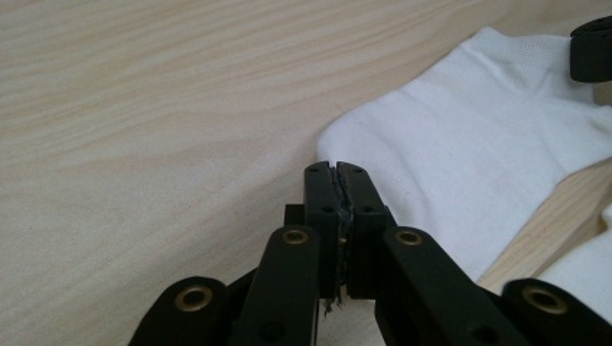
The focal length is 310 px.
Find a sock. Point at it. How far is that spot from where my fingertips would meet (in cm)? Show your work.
Where the fingertips would meet: at (332, 193), depth ~ 11.4 cm
Sock: at (468, 142), depth ~ 13.9 cm
Ahead = object depth - fingertip depth = 13.9 - 11.4 = 2.5 cm
Right of the fingertips ~ 6.3 cm
Down from the fingertips ~ -2.1 cm
Straight-line distance = sqrt(ahead**2 + right**2 + down**2) = sqrt(2.5**2 + 6.3**2 + (-2.1)**2) = 7.1 cm
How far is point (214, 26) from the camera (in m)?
0.149
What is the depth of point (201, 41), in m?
0.145
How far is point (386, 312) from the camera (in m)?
0.072
